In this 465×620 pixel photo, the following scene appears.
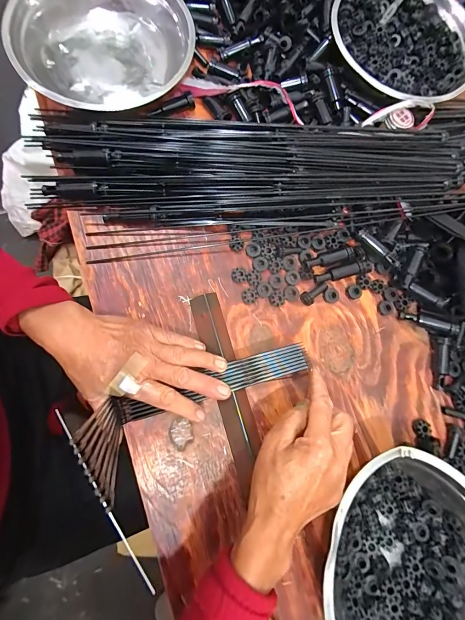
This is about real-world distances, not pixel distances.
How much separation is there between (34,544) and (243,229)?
19.95 inches

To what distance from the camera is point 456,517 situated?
41.0cm

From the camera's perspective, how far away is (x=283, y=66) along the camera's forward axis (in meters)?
0.414

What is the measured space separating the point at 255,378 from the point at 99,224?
26.1cm

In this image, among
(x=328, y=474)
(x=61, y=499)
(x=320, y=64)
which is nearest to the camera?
(x=328, y=474)

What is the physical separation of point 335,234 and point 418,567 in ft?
1.239

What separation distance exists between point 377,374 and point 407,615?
23.3 centimetres

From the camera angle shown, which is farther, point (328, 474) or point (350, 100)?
point (350, 100)

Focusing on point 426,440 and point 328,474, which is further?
point 426,440

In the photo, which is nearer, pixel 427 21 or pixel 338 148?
pixel 338 148

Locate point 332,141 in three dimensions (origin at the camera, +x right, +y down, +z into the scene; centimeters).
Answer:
(13.3, -22.6, 41.0)

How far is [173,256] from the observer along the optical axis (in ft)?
1.343

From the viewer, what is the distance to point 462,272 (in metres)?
0.412

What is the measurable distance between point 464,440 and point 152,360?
39.2 centimetres

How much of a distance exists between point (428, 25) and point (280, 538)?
0.727m

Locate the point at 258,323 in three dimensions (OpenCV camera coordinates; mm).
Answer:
(32, 12, 422)

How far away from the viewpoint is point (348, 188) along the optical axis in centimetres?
41.9

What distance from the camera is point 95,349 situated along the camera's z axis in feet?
1.145

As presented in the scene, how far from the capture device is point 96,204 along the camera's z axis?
15.15 inches

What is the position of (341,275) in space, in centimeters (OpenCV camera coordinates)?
(14.1, -5.0, 43.0)

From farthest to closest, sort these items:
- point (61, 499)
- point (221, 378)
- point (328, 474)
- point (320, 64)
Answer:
1. point (61, 499)
2. point (320, 64)
3. point (221, 378)
4. point (328, 474)

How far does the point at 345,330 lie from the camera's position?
17.33 inches

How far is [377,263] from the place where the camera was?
0.448 m
